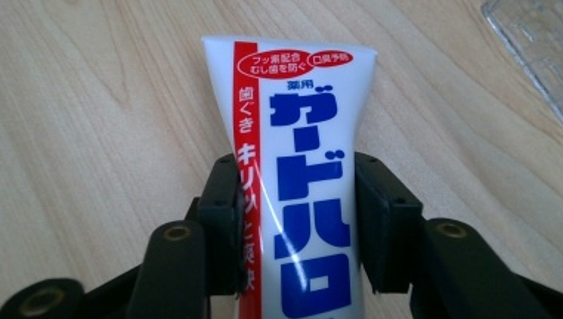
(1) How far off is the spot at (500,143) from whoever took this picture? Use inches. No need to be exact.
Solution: 5
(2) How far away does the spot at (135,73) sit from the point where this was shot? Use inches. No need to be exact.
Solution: 5
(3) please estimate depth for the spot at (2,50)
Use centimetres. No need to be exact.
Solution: 12
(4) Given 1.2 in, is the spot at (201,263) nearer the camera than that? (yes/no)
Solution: no
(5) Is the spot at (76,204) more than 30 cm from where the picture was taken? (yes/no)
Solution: no
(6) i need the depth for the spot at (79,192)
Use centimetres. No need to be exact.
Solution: 11
